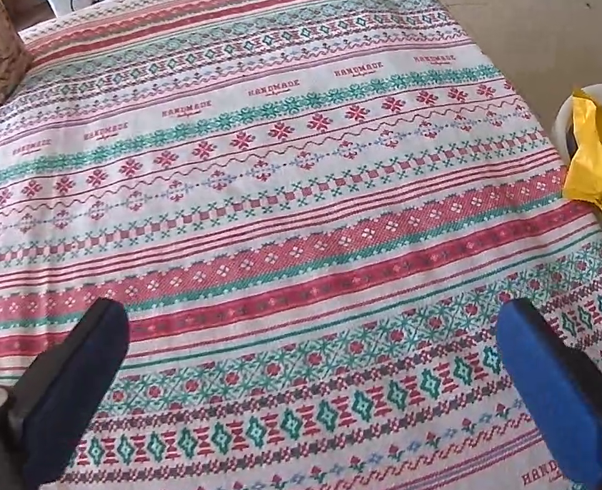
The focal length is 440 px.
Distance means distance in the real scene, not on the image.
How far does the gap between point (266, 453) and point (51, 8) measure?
1.370 m

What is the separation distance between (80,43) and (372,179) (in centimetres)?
33.9

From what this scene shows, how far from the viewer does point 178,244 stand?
0.861 feet

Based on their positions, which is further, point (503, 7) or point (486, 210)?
point (503, 7)

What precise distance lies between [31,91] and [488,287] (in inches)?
16.46

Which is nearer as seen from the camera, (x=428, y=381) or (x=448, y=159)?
(x=428, y=381)

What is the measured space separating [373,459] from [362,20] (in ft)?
1.157

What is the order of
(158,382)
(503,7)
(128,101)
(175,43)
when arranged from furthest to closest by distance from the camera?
1. (503,7)
2. (175,43)
3. (128,101)
4. (158,382)

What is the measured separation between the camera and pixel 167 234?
0.875 feet

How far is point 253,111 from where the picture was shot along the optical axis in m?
0.313

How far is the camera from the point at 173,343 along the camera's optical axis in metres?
0.230

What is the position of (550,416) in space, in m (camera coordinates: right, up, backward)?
(0.054, -0.040, -0.081)

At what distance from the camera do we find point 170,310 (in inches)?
9.44

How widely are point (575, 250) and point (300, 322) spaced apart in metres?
0.176

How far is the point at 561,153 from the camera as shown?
288 mm

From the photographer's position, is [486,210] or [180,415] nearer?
[180,415]

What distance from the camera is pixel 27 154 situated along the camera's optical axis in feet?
1.004

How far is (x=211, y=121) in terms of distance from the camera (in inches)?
12.34

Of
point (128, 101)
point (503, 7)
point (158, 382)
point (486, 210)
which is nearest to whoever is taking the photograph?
point (158, 382)

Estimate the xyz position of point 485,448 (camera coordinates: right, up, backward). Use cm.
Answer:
(8.8, -10.2, -18.5)

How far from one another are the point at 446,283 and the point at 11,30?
45.6 cm

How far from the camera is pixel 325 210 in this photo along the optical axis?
0.871ft

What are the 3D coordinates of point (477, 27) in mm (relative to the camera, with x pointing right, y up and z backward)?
(406, 485, -856)
